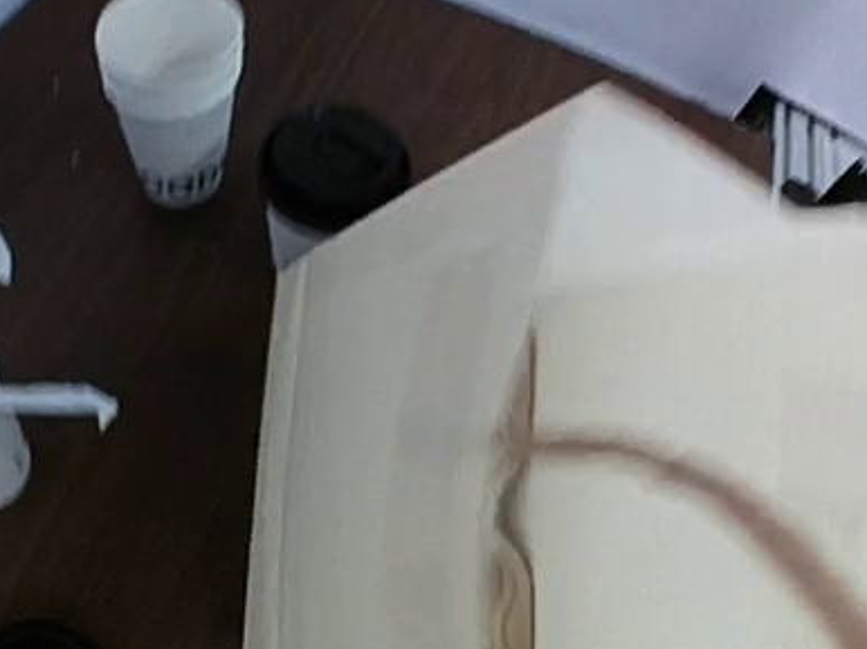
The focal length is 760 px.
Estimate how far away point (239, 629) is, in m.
0.398
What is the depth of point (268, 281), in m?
0.504
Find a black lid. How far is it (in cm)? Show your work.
Location: (333, 165)
Edges: (267, 199), (389, 131)
Apparent size = sqrt((389 - 267)^2 + (199 - 131)^2) = 140 px
Actual size: about 7.9 cm
Distance from the camera = focal length * actual size / apparent size = 760 * 7.9 / 140 = 42.9 cm
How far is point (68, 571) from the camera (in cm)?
39.4
